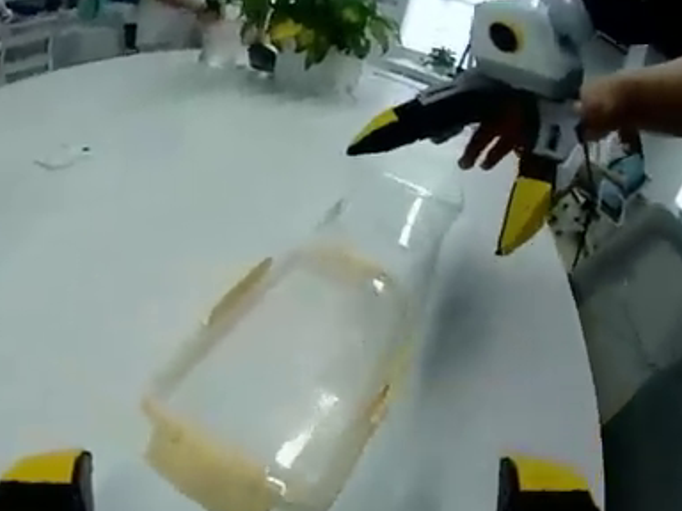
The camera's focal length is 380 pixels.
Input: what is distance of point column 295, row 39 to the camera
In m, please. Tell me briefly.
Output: Roughly 0.672 m from the viewpoint.
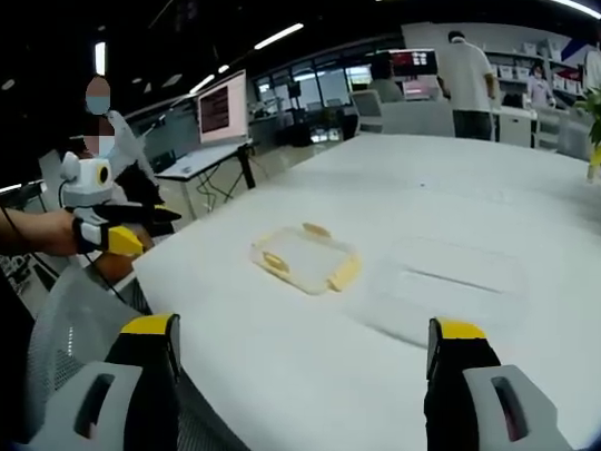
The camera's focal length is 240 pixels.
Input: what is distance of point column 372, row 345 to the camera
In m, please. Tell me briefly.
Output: Roughly 0.224 m from the viewpoint.
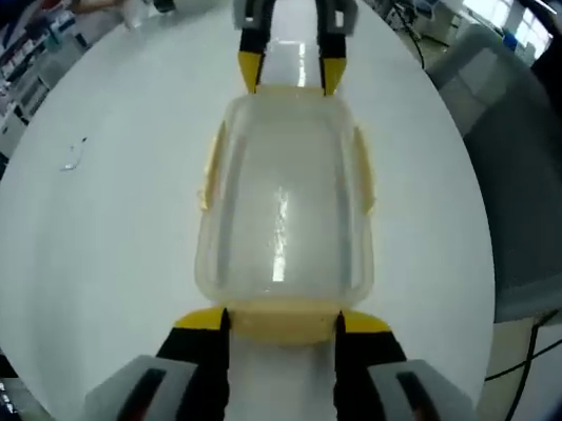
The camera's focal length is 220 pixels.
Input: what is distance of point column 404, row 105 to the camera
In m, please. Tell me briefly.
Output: Roughly 0.250 m from the viewpoint.
